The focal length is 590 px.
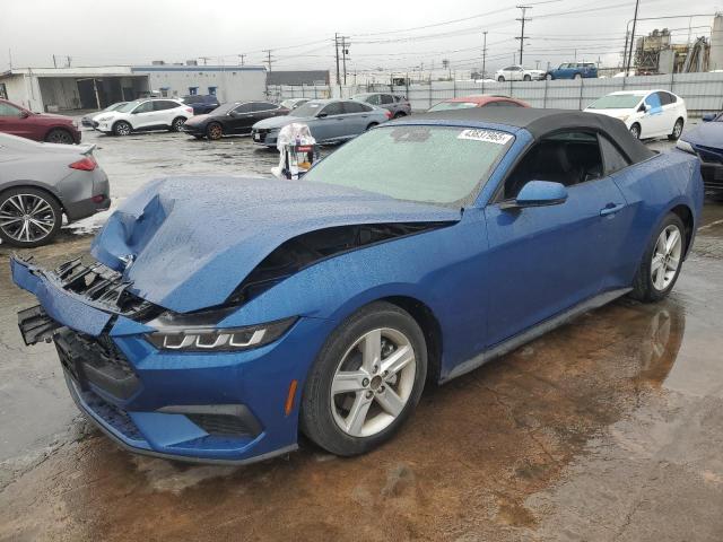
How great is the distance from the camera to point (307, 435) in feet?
8.34

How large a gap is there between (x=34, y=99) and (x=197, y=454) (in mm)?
63372

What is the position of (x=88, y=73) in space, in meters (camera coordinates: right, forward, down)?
(-26.44, 57.28, -19.10)

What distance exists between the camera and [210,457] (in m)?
2.30

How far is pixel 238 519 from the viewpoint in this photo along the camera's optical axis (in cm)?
235

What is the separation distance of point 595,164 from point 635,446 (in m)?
1.97

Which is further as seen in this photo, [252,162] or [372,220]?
[252,162]

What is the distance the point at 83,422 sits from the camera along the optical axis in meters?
3.13

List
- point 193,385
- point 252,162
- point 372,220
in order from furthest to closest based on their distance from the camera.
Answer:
point 252,162 → point 372,220 → point 193,385

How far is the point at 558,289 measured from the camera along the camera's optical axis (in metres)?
3.55

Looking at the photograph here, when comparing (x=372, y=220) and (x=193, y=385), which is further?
(x=372, y=220)

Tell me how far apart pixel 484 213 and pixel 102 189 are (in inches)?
219

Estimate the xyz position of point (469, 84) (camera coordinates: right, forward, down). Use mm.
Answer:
(6657, 36469, -11536)

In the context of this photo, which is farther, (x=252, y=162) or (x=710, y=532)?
(x=252, y=162)

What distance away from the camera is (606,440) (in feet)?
9.43

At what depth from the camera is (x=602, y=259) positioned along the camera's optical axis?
151 inches

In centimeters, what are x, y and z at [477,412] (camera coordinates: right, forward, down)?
(61, 312, 75)

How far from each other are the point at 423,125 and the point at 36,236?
17.0ft

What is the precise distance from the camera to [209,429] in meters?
2.32

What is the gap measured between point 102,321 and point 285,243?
781 mm

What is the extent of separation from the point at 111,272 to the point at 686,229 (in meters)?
4.26

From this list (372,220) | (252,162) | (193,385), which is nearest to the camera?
(193,385)

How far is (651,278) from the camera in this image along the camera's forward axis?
441 cm
